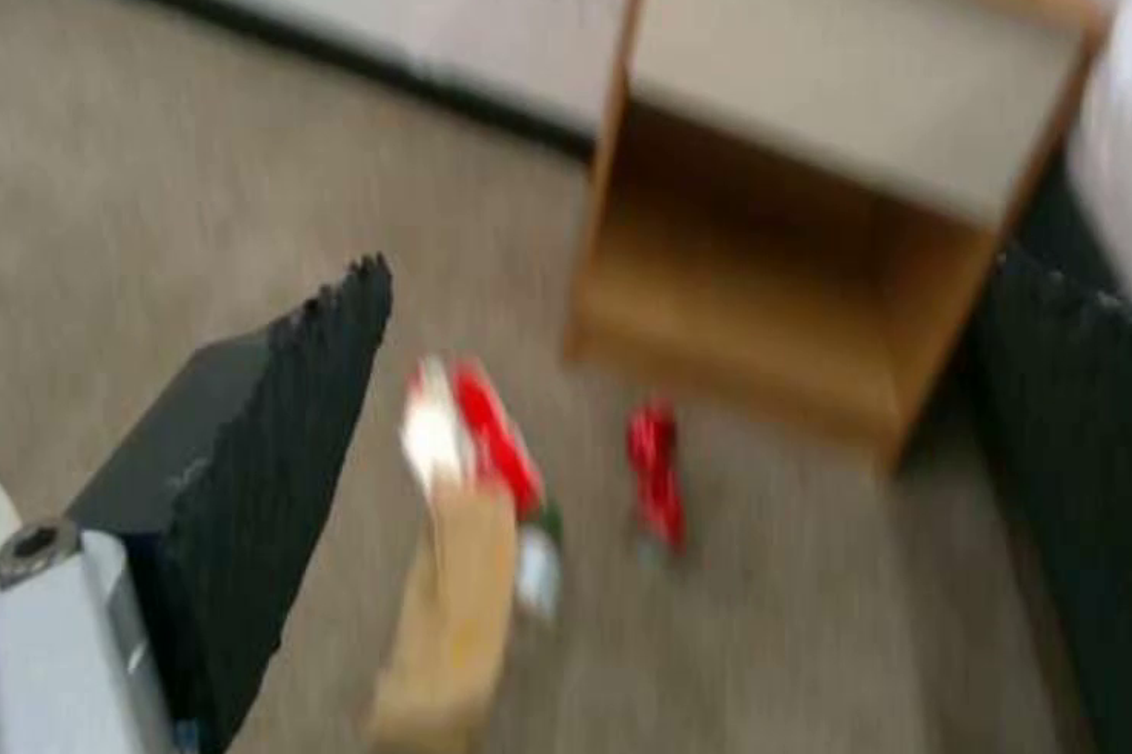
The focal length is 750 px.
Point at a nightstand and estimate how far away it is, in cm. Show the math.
Pixel: (845, 100)
Edge pixels: (618, 53), (1027, 196)
Span in the image = sqrt((1027 - 618)^2 + (196 - 53)^2) = 433 px
Physical span ≈ 38.3 cm
Distance from the camera = focal length * physical span / span in the image = 750 * 38.3 / 433 = 66.3 cm
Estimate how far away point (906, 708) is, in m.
0.70
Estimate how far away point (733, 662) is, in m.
0.68
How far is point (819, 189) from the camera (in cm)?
98.4
